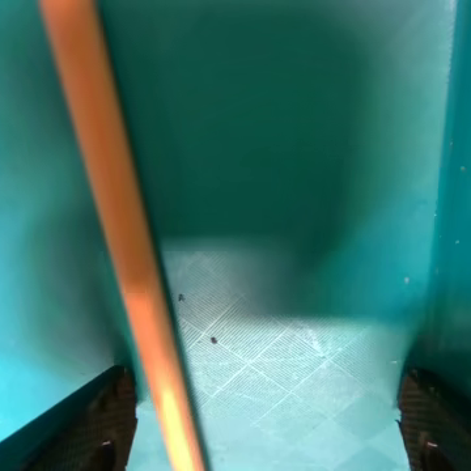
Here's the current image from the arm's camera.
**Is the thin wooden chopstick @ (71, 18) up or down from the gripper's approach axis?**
up

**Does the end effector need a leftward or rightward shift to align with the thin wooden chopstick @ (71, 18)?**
left

